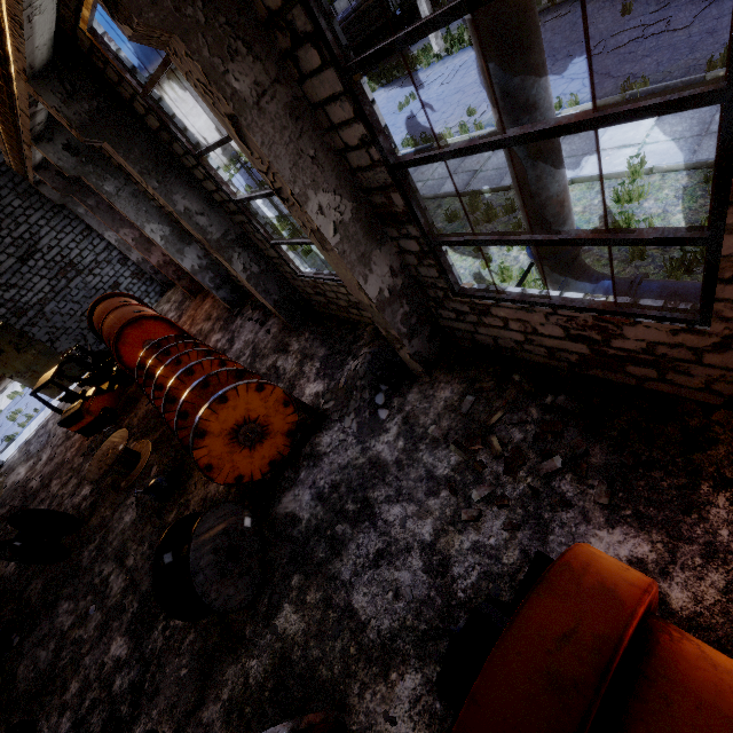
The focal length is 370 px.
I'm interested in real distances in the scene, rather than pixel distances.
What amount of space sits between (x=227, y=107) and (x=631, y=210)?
23.8ft

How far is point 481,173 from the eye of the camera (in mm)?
10602

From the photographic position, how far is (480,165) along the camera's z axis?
10.8m

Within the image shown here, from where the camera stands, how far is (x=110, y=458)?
32.3ft

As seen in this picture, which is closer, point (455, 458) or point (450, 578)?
point (450, 578)

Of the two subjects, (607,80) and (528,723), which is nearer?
(528,723)

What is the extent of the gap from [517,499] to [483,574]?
3.25ft

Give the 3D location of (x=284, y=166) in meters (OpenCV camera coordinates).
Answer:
(-0.89, -2.17, 3.98)

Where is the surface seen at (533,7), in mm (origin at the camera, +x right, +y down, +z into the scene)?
(1489, -3209, 3275)

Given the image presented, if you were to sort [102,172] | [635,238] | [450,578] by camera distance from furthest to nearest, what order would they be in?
[102,172], [450,578], [635,238]

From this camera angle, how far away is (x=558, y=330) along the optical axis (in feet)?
15.3

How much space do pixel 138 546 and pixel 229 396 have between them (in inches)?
198

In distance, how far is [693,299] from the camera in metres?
4.51

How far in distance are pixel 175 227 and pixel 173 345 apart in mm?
4678

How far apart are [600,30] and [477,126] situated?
16.3ft

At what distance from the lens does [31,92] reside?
5844 millimetres

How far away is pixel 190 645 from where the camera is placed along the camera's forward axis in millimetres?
6031

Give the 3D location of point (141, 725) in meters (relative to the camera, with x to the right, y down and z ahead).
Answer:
(-3.47, 5.54, 5.66)

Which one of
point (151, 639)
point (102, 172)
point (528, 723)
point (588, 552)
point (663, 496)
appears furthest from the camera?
point (102, 172)

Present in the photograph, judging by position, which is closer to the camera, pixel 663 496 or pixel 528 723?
pixel 528 723

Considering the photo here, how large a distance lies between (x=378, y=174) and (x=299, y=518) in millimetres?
5439

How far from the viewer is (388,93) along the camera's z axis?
69.1ft

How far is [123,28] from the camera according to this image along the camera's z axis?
123 inches
